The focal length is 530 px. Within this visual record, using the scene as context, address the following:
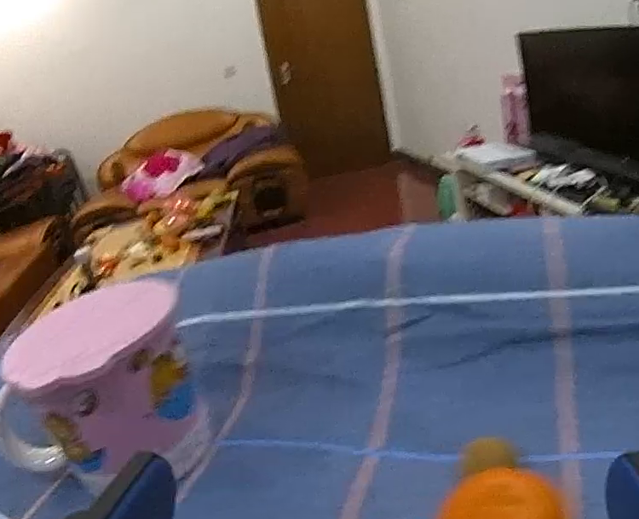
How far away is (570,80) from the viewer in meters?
1.595

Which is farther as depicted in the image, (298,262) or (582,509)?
(298,262)

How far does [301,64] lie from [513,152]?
8.428 ft

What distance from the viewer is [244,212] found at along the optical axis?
10.586ft

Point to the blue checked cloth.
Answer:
[404, 340]

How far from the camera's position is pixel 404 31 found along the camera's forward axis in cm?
356.7

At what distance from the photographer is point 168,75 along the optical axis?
12.831 ft

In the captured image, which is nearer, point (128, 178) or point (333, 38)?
point (128, 178)

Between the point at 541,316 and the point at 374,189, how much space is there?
3619 millimetres

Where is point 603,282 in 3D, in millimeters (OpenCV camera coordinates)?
(145, 10, 241)

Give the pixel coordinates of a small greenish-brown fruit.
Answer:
(489, 457)

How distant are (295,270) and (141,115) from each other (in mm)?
4074

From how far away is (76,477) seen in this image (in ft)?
0.830

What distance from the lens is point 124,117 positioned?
3.929 metres

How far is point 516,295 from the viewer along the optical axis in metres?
0.258

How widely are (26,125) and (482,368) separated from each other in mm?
4510

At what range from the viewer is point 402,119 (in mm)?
4184

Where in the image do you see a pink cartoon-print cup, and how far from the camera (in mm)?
(106, 391), 209 mm

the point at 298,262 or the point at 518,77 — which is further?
the point at 518,77

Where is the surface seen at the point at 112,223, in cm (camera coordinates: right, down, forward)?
(-130.3, -24.2, 310.7)
